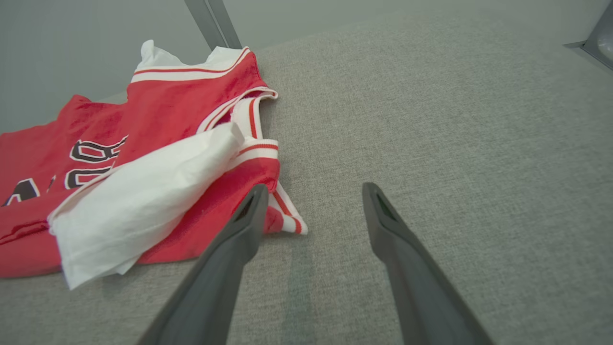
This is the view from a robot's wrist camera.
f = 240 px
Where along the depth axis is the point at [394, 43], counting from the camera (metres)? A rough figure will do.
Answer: It's 0.25 m away.
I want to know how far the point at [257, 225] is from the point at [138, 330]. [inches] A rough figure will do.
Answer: Around 4 in.
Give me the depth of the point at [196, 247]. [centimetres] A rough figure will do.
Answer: Roughly 14 cm.
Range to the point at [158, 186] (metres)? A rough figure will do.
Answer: Depth: 0.12 m.
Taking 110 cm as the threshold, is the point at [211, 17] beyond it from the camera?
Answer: no
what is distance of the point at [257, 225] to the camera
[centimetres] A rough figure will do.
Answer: The point at [257, 225] sits about 9 cm away.
